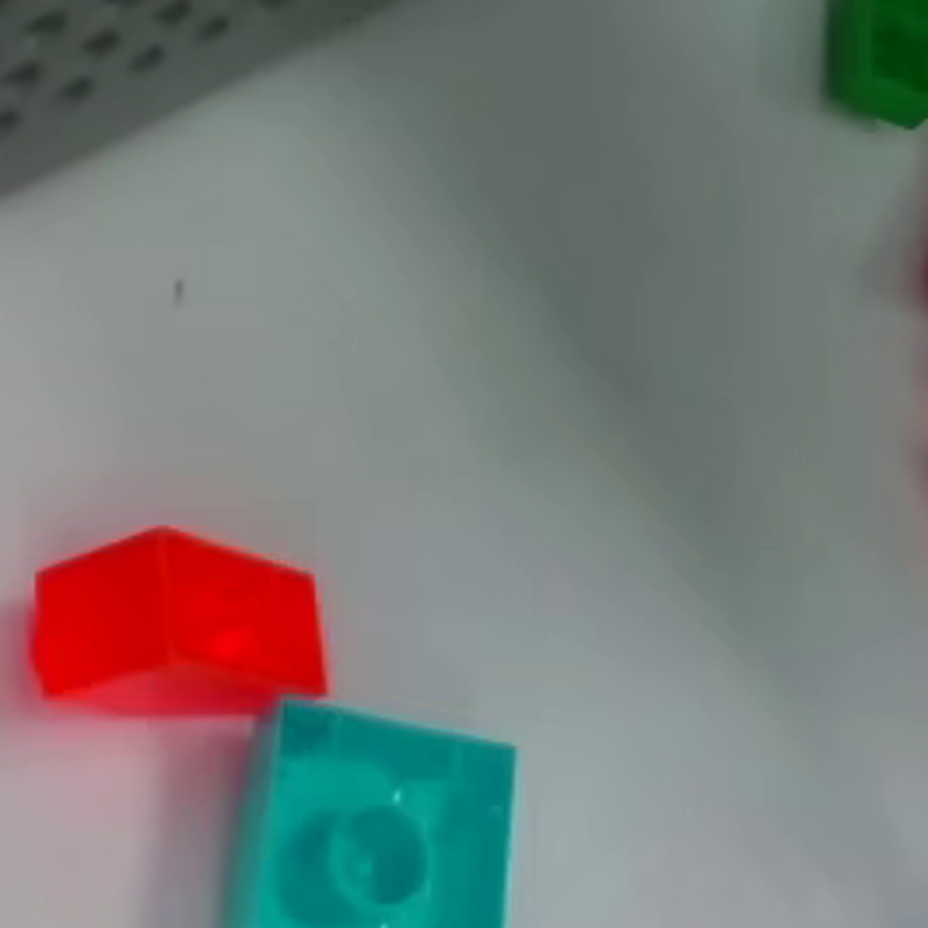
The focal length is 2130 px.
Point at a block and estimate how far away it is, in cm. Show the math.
Position in the image: (379, 824)
Opposite edges: (239, 839), (506, 879)
Apparent size = sqrt((506 - 239)^2 + (879 - 839)^2) = 270 px
True size ≈ 3.4 cm
Depth = focal length * true size / apparent size = 2130 * 3.4 / 270 = 26.8 cm
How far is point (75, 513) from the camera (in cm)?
26.4
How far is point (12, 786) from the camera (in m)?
0.246
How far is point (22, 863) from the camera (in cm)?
24.3
